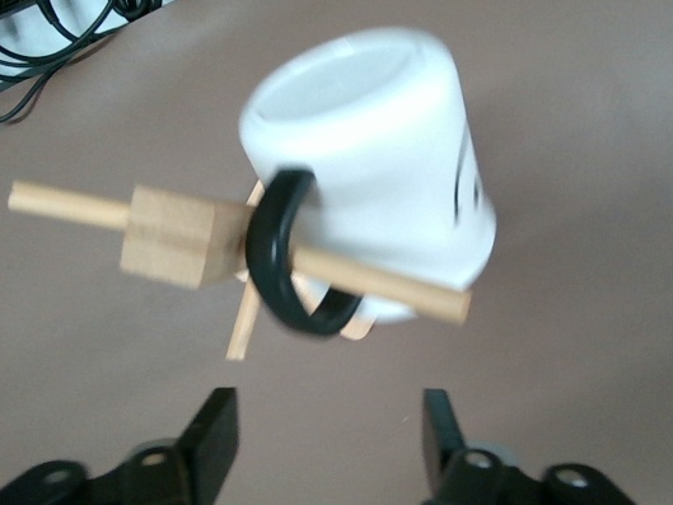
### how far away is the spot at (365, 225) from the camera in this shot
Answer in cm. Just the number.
17.5

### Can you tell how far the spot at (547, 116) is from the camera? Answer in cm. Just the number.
44.9

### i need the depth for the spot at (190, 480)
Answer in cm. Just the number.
11.9

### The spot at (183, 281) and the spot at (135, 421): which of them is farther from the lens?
spot at (135, 421)

